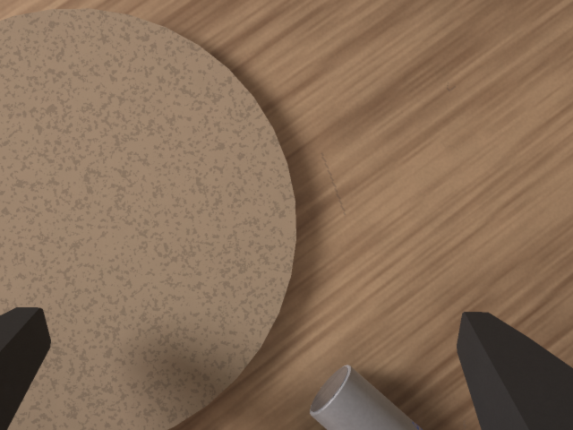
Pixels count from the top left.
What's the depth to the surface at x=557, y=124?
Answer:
13.6 cm
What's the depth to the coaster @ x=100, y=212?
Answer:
12.7 cm
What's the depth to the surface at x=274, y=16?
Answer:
13.5 cm
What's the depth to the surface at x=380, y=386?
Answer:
13.1 cm
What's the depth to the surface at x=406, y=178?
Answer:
13.4 cm
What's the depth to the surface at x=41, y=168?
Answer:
12.7 cm
